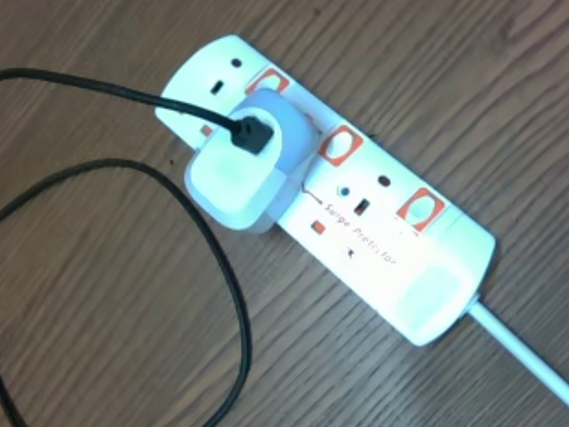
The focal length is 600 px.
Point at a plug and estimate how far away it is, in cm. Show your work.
Position in the image: (249, 164)
Endpoints: (209, 215), (301, 111)
Apparent size = sqrt((301 - 209)^2 + (215 - 111)^2) = 139 px
True size: about 6.7 cm
Depth = focal length * true size / apparent size = 600 * 6.7 / 139 = 28.9 cm
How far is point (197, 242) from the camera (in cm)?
36.3
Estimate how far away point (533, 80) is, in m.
0.305
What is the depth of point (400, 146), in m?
0.326
